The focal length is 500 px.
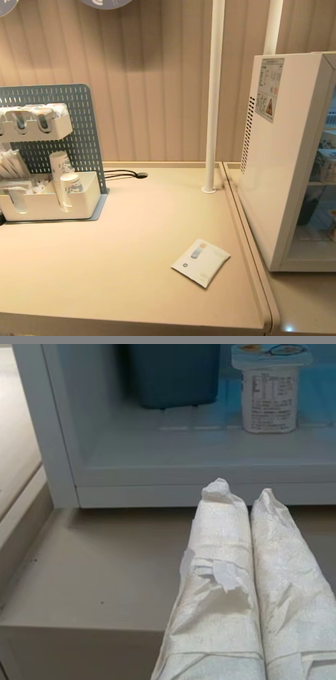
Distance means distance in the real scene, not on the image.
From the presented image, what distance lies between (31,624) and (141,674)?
3.53 inches

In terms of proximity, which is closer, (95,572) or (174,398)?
(95,572)

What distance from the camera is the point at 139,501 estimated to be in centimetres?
42.5

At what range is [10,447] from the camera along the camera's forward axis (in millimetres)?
588

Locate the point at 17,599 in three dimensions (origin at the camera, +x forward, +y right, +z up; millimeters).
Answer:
(369, -109, -64)

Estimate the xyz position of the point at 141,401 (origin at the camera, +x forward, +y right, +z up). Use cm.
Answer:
(49.1, -2.4, 10.4)

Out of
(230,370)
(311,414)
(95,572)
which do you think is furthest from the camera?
(230,370)

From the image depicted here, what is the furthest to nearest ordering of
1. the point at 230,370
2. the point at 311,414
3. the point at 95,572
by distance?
the point at 230,370 → the point at 311,414 → the point at 95,572

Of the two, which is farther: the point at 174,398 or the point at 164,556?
the point at 174,398

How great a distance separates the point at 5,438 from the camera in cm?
61.2

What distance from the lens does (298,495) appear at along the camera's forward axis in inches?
15.97

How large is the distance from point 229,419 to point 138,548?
0.151 meters

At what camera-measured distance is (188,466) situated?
1.323 ft

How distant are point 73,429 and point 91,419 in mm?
31

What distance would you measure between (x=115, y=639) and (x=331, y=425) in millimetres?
257

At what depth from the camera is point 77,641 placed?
348 mm

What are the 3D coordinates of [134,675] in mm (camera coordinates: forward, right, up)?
(371, -25, -123)

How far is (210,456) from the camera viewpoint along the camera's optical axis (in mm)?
410

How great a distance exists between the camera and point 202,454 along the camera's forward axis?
1.358ft

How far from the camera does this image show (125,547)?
408 millimetres

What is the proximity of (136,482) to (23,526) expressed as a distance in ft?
0.321

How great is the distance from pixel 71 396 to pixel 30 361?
3.7cm
